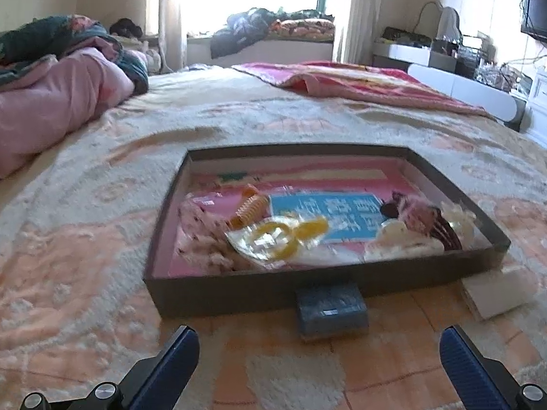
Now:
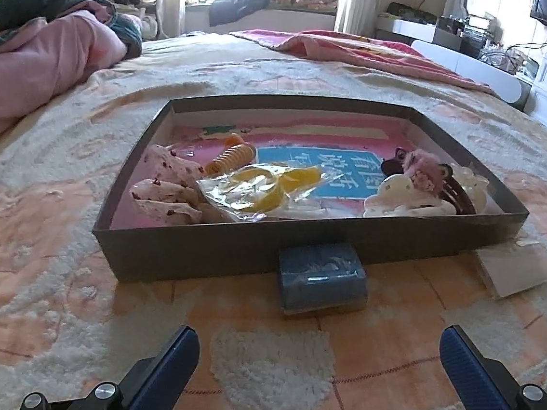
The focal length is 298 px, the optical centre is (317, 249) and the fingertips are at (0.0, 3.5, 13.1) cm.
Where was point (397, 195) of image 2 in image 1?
[392, 238]
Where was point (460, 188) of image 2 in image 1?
[448, 226]
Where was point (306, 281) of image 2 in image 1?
[320, 314]
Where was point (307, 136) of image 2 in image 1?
[314, 181]
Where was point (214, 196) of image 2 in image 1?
[242, 247]
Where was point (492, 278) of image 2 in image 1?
[476, 303]
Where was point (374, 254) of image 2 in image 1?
[375, 289]
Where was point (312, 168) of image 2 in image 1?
[321, 219]
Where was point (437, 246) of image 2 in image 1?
[428, 279]
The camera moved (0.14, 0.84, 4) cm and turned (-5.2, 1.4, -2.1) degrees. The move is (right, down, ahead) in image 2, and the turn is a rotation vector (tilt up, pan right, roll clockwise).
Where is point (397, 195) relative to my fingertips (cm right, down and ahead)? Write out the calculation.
In image 1: (392, 238)
Lens distortion: too large to triangulate
Estimated depth ≈ 19.4 cm
Right of the camera ≈ 5.4 cm
Down from the camera ≈ -3.6 cm
From the fingertips = (right, down, depth) - fingertips = (5.4, -3.6, 19.4) - (0.0, 3.5, 13.1) = (5.4, -7.1, 6.3) cm
Between the fingers? no
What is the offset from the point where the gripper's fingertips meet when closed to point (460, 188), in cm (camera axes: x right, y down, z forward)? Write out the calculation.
In image 1: (448, 226)
Lens distortion: too large to triangulate
Estimated depth ≈ 21.5 cm
Right of the camera ≈ 11.4 cm
Down from the camera ≈ -4.8 cm
From the fingertips = (right, down, depth) - fingertips = (11.4, -4.8, 21.5) - (0.0, 3.5, 13.1) = (11.4, -8.3, 8.4) cm
Between the fingers? no
